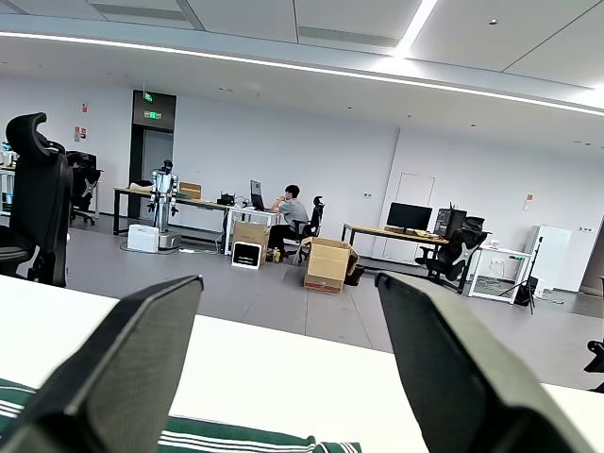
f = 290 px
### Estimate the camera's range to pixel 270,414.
Around 29.4 centimetres.

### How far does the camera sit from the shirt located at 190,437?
Maybe 25.3 centimetres.

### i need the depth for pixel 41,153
107.2 centimetres or so.

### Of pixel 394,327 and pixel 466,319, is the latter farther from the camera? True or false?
False

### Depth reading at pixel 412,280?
About 8.2 centimetres.

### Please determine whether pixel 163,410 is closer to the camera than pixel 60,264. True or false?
True

